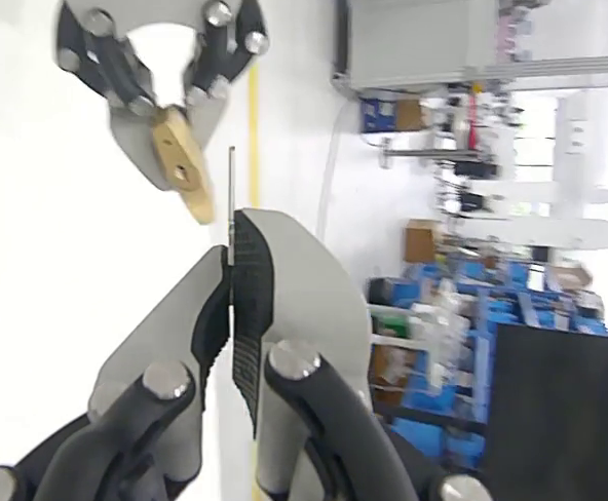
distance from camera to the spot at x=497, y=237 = 260.6 inches.
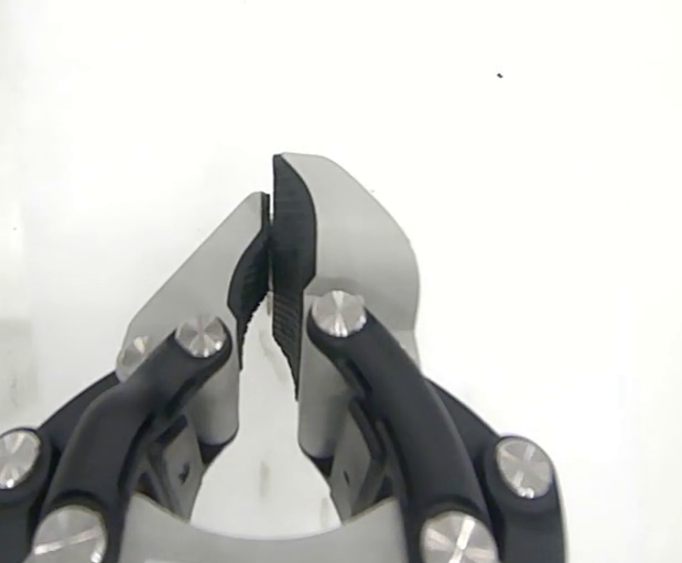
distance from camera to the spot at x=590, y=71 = 10.1 inches.
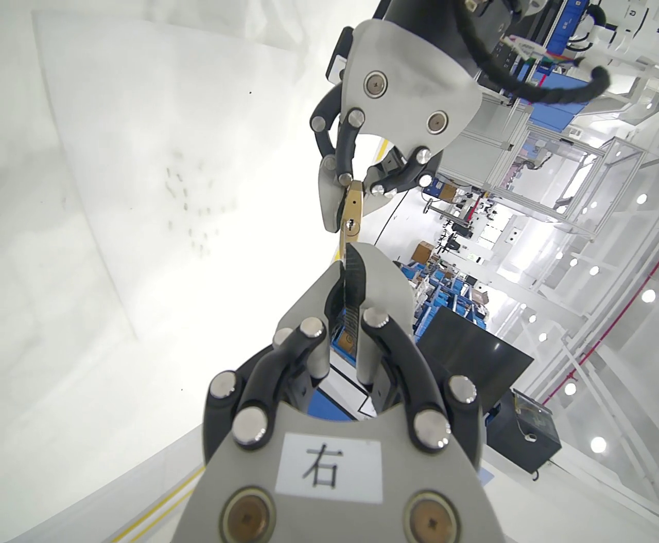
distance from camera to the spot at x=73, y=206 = 6.6 inches.
